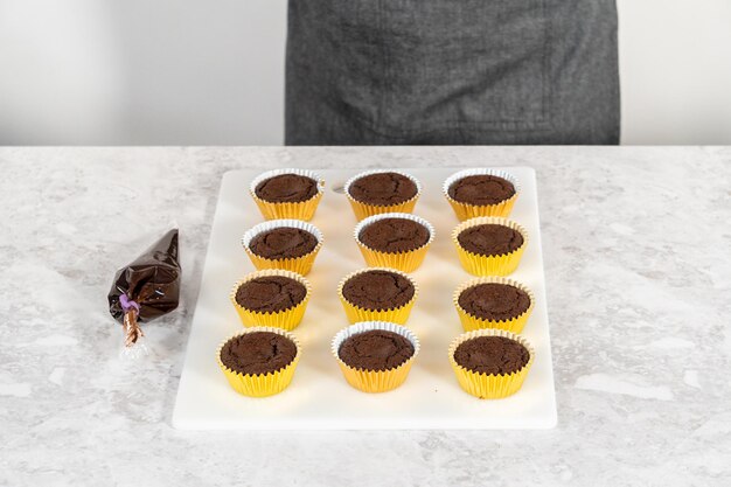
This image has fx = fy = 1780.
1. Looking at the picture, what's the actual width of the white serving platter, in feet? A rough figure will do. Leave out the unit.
1
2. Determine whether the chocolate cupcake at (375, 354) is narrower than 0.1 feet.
No
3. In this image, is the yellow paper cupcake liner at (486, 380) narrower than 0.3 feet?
Yes
